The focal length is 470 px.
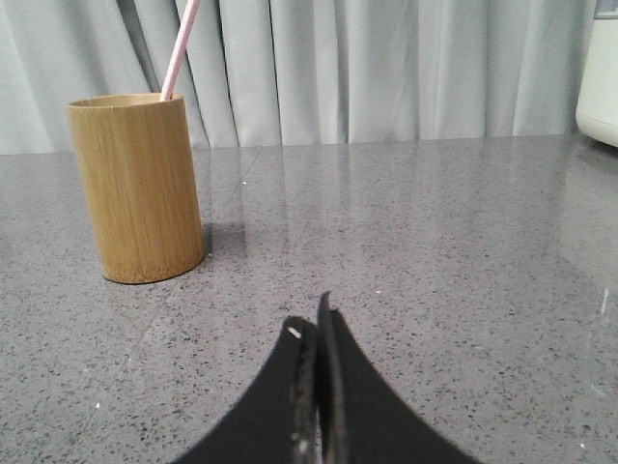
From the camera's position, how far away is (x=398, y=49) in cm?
71.6

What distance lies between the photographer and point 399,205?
1.598 feet

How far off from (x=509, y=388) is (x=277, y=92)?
1.982 feet

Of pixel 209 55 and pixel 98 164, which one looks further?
pixel 209 55

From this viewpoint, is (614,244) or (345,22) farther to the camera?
(345,22)

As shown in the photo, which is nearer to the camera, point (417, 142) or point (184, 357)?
point (184, 357)

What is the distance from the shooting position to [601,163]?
1.921 feet

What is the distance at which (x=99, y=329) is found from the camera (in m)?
0.305

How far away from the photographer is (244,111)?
0.758 meters

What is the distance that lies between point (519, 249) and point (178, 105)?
0.283 meters

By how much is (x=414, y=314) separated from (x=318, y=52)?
535 millimetres

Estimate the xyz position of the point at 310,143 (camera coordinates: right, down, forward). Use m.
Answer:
(0.007, -0.126, 0.776)

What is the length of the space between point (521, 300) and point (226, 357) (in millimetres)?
191

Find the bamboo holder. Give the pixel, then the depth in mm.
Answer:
(140, 188), 332 mm

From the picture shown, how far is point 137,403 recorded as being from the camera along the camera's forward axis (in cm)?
24.1

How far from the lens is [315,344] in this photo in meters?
0.096

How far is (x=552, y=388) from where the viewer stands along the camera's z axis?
9.27 inches

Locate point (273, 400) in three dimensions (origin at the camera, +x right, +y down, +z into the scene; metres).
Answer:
(-0.005, 0.029, 0.077)
